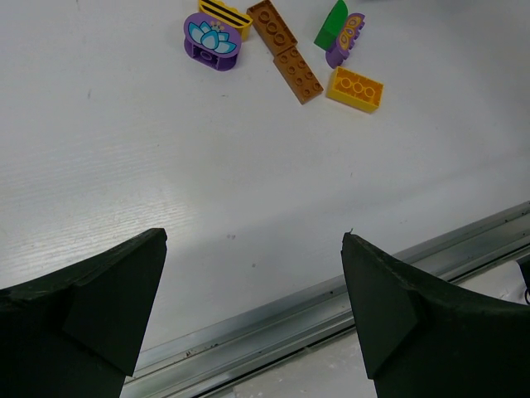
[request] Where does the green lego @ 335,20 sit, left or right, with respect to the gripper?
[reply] Right.
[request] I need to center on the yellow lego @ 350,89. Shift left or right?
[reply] Right.
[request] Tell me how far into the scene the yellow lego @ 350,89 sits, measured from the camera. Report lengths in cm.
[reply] 39.0 centimetres.
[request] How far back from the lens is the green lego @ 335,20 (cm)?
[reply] 37.9 centimetres.
